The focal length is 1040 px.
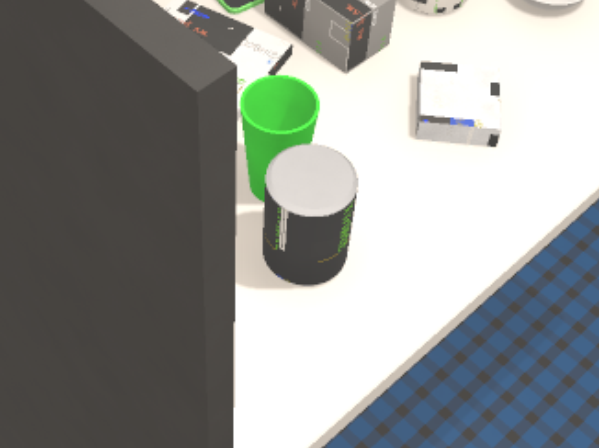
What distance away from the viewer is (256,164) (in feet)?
3.016

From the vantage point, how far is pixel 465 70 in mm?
1038

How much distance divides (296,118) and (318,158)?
9.0 cm

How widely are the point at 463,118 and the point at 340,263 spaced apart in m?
0.200

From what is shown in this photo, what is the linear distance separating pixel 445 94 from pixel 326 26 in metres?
0.135

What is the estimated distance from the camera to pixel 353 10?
1.019 metres

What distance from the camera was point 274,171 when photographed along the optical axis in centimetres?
84.7

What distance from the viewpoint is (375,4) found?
102.5 centimetres

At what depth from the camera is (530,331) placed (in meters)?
1.945

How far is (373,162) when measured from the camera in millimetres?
1000

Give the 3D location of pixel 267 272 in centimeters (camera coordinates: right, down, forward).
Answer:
(-2.8, 4.2, 92.2)

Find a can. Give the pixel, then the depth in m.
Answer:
(307,213), 0.828 m

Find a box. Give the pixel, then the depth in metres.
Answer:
(458,103), 1.012 metres

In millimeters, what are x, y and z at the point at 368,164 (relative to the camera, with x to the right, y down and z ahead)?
(64, -57, 999)

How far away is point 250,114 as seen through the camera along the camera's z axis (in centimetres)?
92.0
